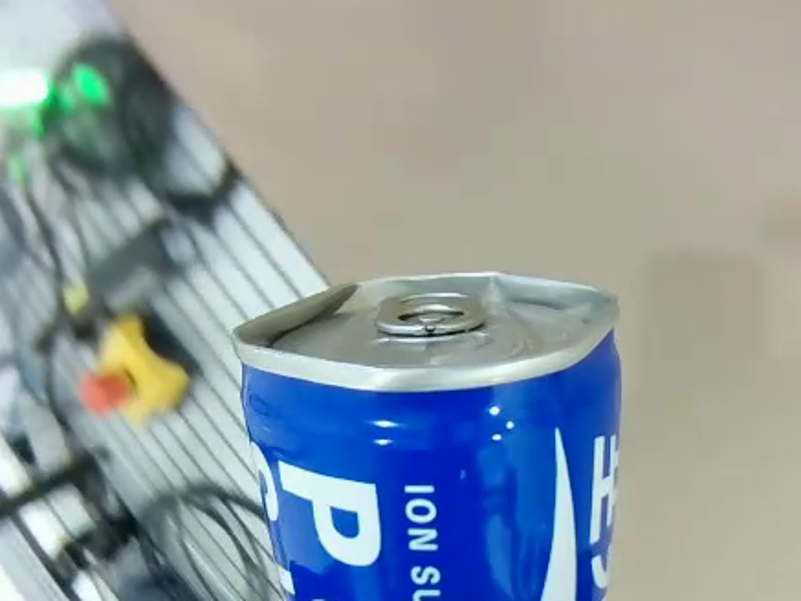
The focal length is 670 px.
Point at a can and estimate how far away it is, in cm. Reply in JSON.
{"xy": [433, 415], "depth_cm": 7.4}
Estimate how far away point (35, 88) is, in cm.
52.6
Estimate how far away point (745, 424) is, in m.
0.286
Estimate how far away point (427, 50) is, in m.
0.296
